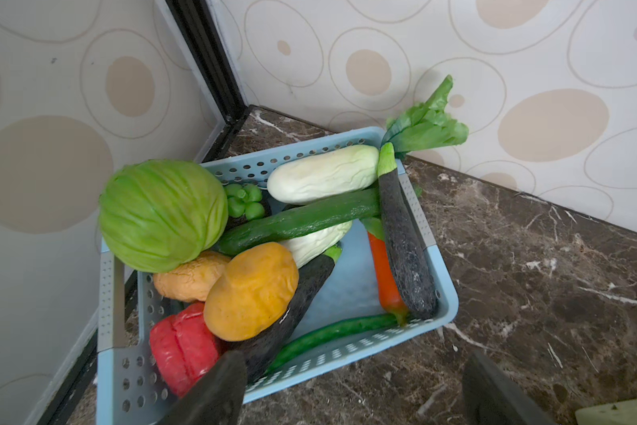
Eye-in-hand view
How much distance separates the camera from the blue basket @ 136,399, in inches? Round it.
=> ~8 inches.
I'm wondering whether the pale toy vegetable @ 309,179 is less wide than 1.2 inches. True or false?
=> False.
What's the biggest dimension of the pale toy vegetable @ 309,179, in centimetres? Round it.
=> ~12 centimetres.
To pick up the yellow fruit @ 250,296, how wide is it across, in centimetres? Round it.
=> ~6 centimetres.
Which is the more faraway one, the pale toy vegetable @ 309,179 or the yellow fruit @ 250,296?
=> The pale toy vegetable.
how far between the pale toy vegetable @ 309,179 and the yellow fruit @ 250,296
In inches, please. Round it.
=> ~5 inches.
